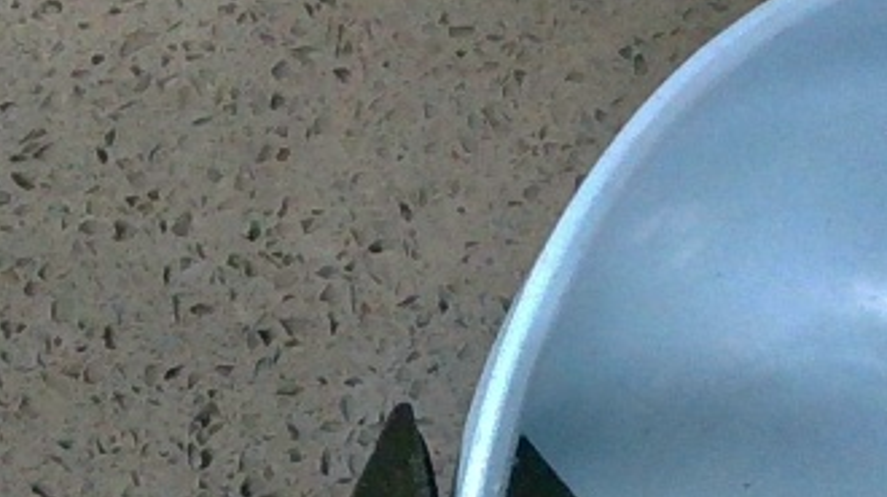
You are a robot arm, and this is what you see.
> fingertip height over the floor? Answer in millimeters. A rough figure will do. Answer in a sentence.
The drop is 38 mm.
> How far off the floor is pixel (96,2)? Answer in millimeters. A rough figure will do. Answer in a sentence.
Its height is 0 mm.
